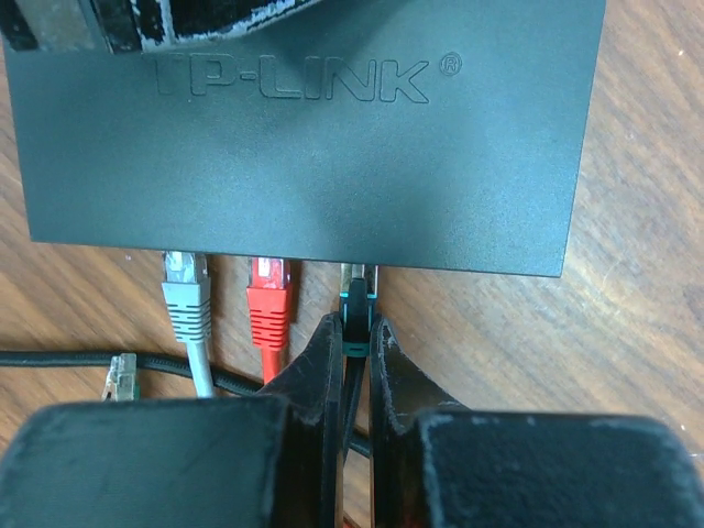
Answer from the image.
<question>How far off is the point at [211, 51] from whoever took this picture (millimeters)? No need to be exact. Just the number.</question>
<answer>107</answer>
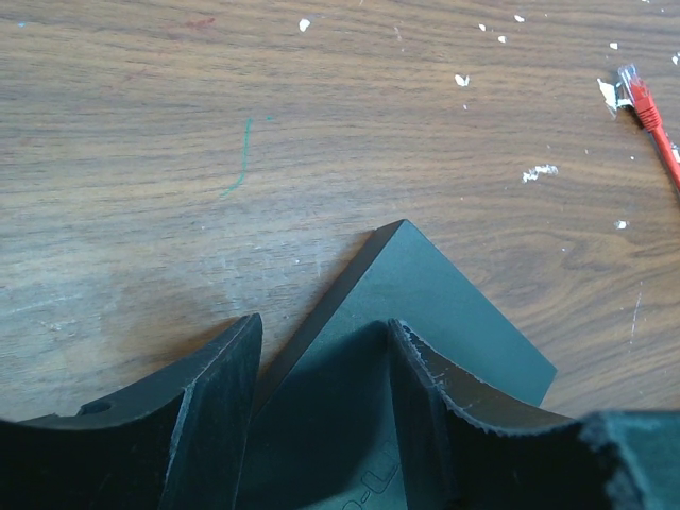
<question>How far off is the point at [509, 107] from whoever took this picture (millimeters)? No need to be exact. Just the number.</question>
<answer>222</answer>
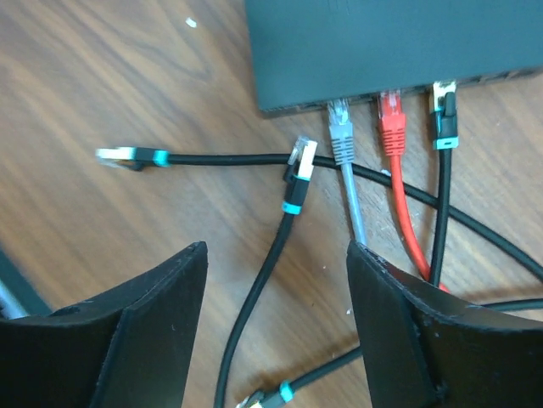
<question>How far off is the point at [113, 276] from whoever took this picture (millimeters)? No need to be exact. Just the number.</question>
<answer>219</answer>
